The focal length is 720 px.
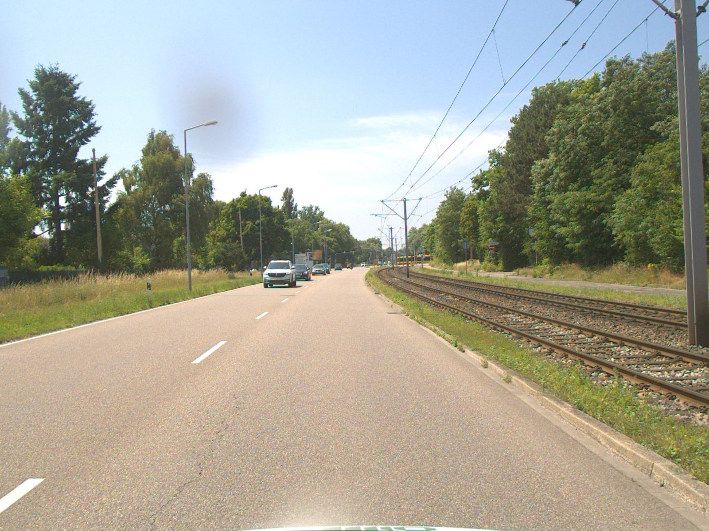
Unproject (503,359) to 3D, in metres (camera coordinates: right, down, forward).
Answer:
(2.14, 1.28, 10.33)

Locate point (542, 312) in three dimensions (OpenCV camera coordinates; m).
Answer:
(5.31, 1.27, 20.37)

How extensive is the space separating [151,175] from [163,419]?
67.9m

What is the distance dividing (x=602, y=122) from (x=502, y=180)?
27.5m

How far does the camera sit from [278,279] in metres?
47.8

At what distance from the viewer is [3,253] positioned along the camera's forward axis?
39.2 m

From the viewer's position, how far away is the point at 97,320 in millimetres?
19533

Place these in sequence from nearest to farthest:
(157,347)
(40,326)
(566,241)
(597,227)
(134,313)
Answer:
1. (157,347)
2. (40,326)
3. (134,313)
4. (597,227)
5. (566,241)

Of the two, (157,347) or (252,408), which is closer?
(252,408)

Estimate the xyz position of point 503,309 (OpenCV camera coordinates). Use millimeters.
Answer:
(4629, 1320, 22301)

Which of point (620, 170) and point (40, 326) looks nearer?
point (40, 326)

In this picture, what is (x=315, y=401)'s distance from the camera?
7.89 metres

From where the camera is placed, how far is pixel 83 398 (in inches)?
314

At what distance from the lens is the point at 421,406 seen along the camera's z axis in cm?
764

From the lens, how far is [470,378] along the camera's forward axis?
30.7 ft

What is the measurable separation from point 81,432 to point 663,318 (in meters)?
13.5

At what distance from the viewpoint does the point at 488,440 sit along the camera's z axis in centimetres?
623

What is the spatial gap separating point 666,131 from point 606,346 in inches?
1171

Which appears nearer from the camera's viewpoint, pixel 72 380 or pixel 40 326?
pixel 72 380

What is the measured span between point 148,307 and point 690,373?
19.8 meters

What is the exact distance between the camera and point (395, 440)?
244 inches

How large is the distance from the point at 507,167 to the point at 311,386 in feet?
180

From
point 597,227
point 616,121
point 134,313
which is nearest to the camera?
point 134,313
